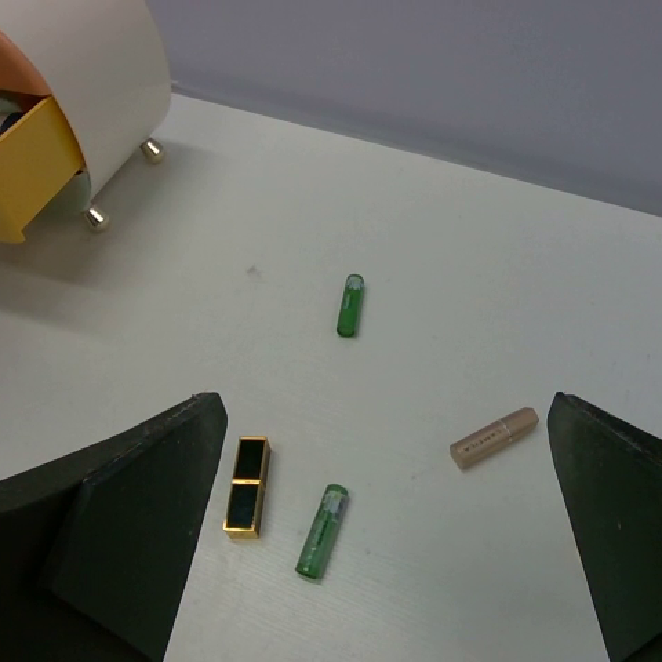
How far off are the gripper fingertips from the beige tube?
12.4 inches
